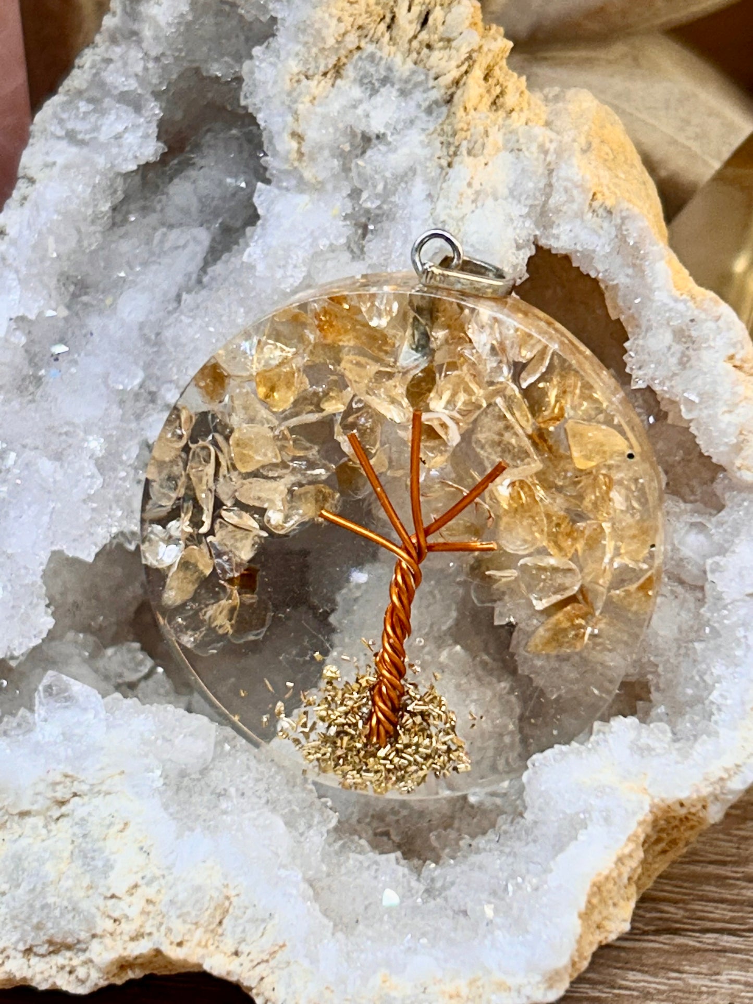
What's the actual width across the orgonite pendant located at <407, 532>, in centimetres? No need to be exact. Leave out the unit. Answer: 5
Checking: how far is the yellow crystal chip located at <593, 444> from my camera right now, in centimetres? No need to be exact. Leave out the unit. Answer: 13
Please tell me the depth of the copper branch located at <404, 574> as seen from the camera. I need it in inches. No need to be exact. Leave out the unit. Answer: 5
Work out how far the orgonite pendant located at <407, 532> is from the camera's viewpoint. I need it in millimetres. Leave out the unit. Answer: 131
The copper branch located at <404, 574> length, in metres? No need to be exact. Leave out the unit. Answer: 0.03
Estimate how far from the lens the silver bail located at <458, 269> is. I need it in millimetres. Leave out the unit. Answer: 126
